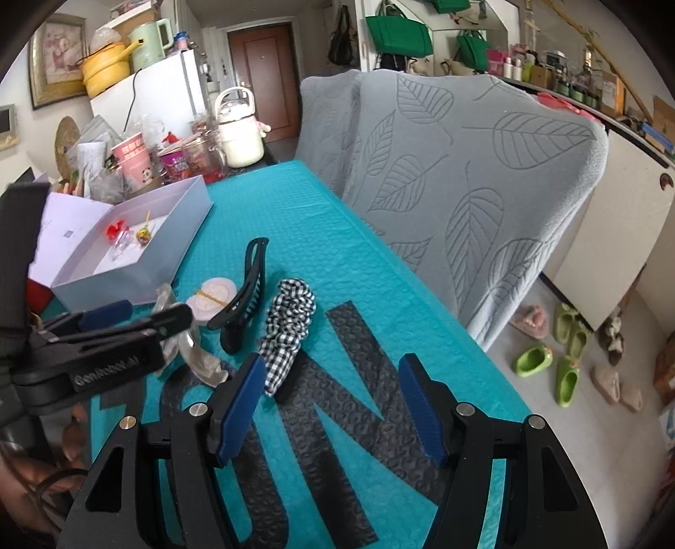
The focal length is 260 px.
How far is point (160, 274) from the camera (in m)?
0.250
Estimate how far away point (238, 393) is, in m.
0.085
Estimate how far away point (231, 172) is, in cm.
51.3
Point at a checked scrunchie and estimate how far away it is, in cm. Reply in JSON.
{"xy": [287, 325], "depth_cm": 18.7}
